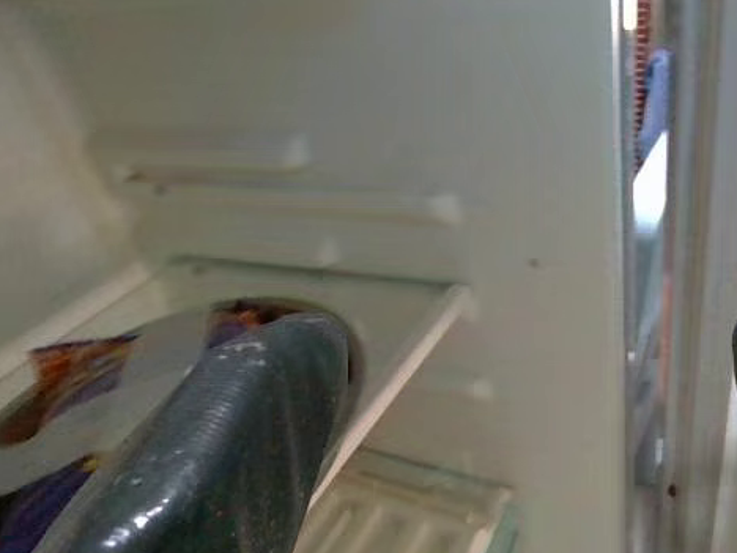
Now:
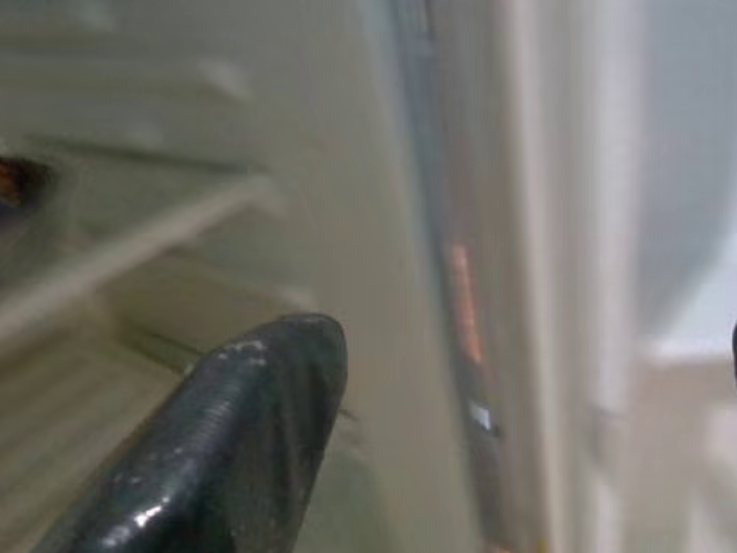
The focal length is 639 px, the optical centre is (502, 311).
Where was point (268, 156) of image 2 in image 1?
[474, 272]
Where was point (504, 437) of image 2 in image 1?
[680, 492]
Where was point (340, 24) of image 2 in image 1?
[584, 167]
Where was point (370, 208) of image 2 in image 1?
[578, 315]
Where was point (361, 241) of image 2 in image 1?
[561, 342]
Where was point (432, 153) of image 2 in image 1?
[651, 269]
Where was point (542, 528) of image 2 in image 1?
out of view
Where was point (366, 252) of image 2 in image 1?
[564, 351]
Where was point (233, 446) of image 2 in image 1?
on the gripper
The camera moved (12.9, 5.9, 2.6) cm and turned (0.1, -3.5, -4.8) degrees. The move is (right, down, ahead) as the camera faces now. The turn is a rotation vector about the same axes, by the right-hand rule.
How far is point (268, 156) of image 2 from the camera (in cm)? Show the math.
Match in image 1: (474, 272)
Lens distortion: small
Without the rotation = (474, 272) rotated by (-0.1, 3.5, 4.8) degrees = (516, 273)
Disparity in x = 516 - 268 = 248 px
Pixels from centre = 516 - 502 = 14 px
Depth = (focal length · move right - pixels from centre · move ahead) / disparity = (639 · 12.9 - 14 · 2.6) / 248 = (8243.1 - 36.4) / 248 = 8206.7 / 248 = 33.1 cm
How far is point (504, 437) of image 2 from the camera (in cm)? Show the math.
Match in image 1: (680, 492)
Lens distortion: small
Without the rotation = (680, 492) rotated by (-0.1, 3.5, 4.8) degrees = (707, 513)
Disparity in x = 707 - 504 = 203 px
Pixels from centre = 707 - 502 = 205 px
Depth = (focal length · move right - pixels from centre · move ahead) / disparity = (639 · 12.9 - 205 · 2.6) / 203 = (8243.1 - 533) / 203 = 7710.1 / 203 = 38.0 cm
